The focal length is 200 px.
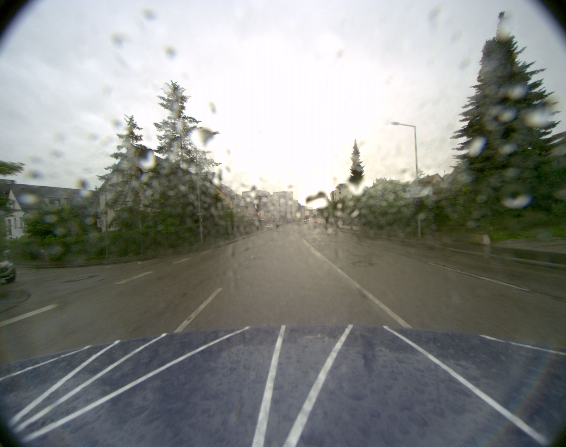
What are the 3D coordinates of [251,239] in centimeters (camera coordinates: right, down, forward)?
(-374, 153, 2250)

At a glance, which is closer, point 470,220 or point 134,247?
point 134,247

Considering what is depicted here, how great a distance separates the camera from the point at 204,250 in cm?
1383

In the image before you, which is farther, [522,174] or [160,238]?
[522,174]

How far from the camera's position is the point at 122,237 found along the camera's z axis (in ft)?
45.9

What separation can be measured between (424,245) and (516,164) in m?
11.7

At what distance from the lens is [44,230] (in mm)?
20135

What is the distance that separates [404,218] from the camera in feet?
54.5

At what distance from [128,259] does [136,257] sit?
536 mm

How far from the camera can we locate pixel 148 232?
1352cm

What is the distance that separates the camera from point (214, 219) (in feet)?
60.5

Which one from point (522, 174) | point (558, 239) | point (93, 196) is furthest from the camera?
point (93, 196)

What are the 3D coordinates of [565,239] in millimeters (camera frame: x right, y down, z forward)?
(13748, 667, 9716)

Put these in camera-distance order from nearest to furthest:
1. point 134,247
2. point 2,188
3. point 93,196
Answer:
point 2,188 → point 134,247 → point 93,196

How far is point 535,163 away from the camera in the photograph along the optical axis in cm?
1441

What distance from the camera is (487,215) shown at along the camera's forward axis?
53.1 feet

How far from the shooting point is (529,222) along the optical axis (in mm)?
11395

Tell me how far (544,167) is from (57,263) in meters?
37.6

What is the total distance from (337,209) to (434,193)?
30.7 meters

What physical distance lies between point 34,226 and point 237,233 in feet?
65.1

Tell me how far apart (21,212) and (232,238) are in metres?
16.4

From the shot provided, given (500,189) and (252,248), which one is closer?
(252,248)

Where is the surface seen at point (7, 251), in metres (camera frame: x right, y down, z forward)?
(-7.50, 0.69, 5.38)
